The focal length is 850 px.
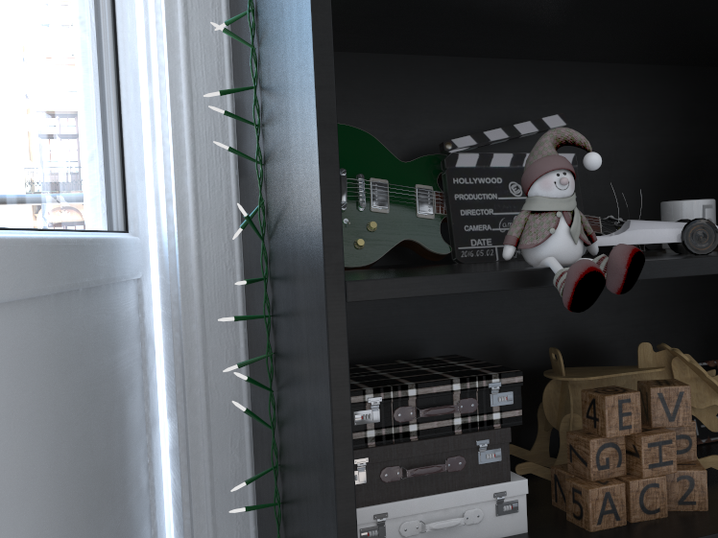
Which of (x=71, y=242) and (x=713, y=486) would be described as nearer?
(x=71, y=242)

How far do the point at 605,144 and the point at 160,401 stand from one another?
749 millimetres

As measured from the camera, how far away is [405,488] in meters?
0.90

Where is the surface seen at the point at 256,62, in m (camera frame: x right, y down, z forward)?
(-0.11, -0.23, 0.94)

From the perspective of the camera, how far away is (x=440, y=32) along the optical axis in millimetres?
1022

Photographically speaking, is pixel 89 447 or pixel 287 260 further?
pixel 89 447

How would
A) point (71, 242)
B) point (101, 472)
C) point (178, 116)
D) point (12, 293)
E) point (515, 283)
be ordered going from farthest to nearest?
1. point (178, 116)
2. point (101, 472)
3. point (71, 242)
4. point (515, 283)
5. point (12, 293)

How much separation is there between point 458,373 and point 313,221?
11.1 inches

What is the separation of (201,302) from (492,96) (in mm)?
491

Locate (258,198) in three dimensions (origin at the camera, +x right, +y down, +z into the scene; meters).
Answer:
(-0.11, -0.08, 0.98)

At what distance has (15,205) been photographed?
790 mm

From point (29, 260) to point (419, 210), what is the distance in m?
0.48

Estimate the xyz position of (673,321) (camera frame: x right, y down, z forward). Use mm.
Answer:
(488, 82, 1300)

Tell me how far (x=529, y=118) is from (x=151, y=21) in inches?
20.9

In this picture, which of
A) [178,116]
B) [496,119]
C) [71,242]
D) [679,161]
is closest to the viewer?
[71,242]

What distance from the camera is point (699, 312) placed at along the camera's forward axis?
1316 millimetres

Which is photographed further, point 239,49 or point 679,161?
point 679,161

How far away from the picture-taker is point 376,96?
1.13 meters

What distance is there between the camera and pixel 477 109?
1178mm

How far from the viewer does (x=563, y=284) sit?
2.60 ft

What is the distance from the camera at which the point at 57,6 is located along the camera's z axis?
0.92m

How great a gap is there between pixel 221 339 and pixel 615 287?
0.51 metres

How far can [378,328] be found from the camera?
1135mm
